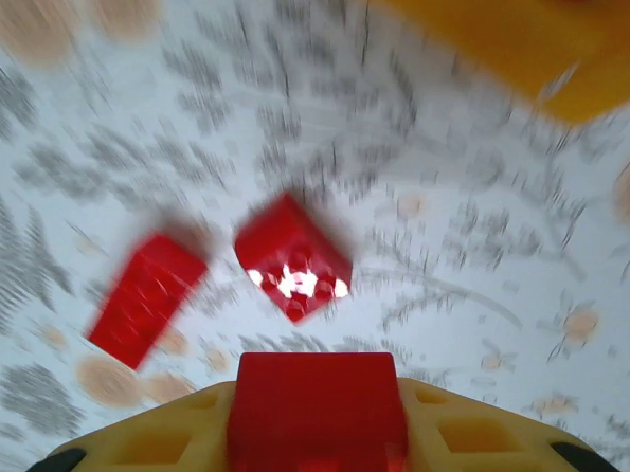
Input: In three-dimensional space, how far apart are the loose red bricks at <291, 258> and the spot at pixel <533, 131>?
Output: 10.4 cm
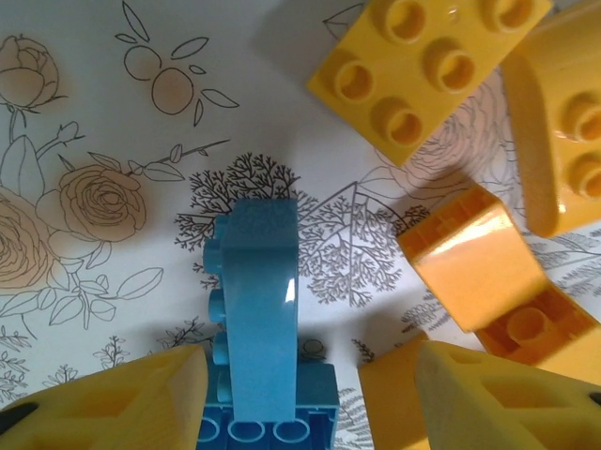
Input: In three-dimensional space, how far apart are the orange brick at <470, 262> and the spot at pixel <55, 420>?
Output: 10.6 cm
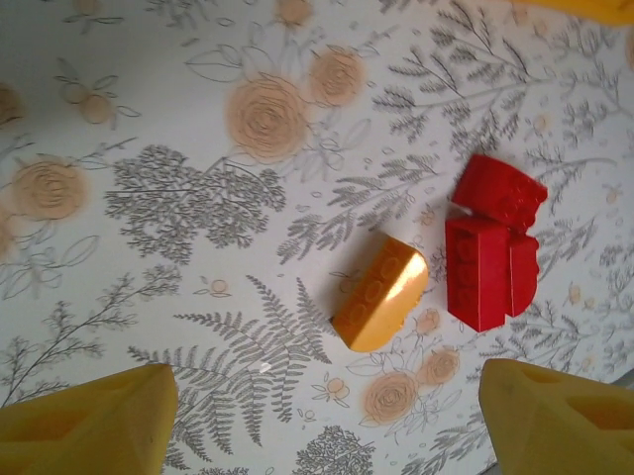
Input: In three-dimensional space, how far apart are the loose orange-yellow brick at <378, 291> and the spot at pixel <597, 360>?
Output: 23.5 cm
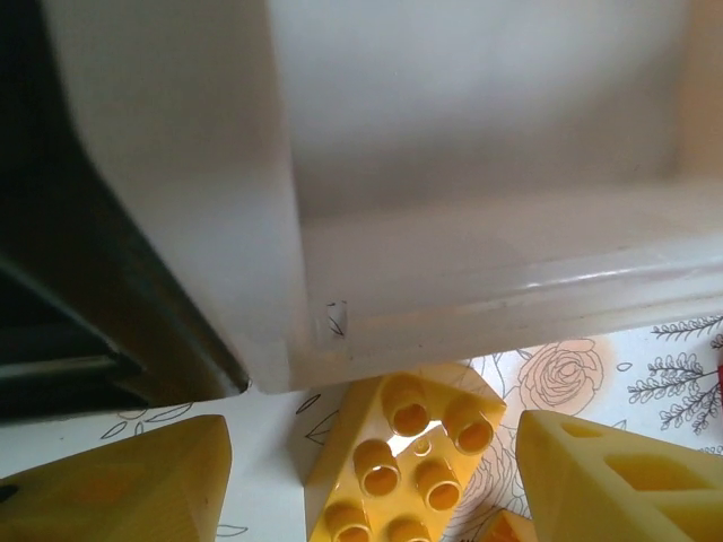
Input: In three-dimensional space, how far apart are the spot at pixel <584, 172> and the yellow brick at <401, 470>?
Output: 8.6 cm
